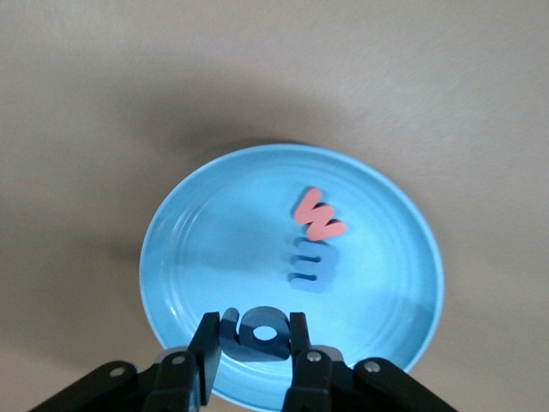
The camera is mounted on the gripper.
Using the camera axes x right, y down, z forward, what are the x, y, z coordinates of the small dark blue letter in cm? -0.8, 6.1, 14.3
